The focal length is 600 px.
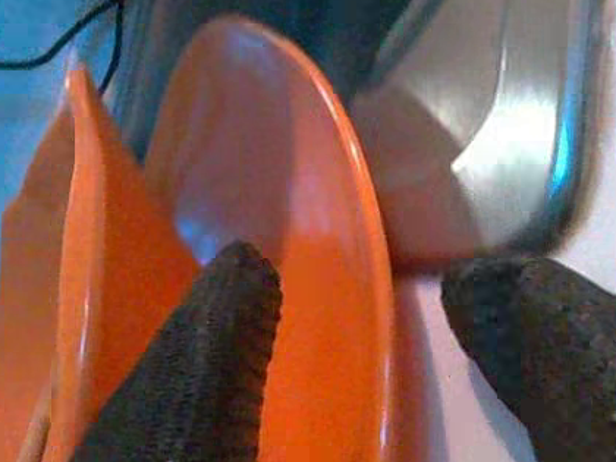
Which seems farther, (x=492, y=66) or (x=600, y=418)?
(x=492, y=66)

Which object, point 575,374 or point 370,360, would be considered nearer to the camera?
point 575,374

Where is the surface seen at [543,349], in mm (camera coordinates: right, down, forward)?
(33, 16, 80)

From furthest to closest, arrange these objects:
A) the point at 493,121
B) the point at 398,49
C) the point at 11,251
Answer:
the point at 11,251
the point at 398,49
the point at 493,121

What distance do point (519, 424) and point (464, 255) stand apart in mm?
31

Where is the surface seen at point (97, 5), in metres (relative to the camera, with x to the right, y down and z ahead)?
(-0.170, -0.182, 0.488)

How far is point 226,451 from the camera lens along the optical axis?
0.069m

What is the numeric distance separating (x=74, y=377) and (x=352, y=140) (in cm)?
7.6

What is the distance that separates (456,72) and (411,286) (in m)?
0.046

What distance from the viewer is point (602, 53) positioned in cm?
9.9

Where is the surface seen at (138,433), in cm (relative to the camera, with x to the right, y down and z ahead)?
(-1.8, 2.2, 6.5)

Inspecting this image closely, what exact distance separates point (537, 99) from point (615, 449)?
2.49 inches

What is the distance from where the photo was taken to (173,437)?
0.207ft

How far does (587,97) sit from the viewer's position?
99 millimetres

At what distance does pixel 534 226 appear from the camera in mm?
97

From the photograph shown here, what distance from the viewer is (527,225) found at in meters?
0.098

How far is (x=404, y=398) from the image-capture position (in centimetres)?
11.1

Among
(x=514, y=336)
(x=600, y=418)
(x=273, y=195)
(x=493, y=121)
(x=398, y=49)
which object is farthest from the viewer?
(x=273, y=195)

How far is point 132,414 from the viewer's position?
0.220ft

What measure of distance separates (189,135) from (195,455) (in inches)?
6.78

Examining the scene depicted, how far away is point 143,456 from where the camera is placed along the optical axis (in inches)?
2.44

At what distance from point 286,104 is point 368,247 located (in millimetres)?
57

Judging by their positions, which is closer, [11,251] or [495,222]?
[495,222]
